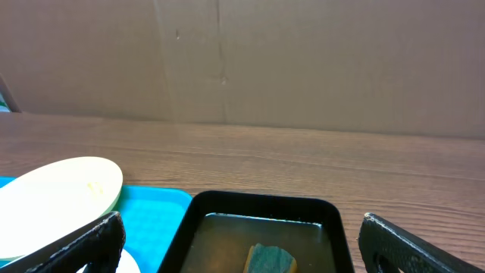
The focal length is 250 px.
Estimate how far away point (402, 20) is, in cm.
46.2
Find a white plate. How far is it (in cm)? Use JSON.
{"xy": [59, 196], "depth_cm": 37.9}
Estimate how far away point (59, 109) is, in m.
0.754
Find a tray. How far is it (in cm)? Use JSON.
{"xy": [233, 220], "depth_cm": 34.1}
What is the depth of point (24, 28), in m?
0.644
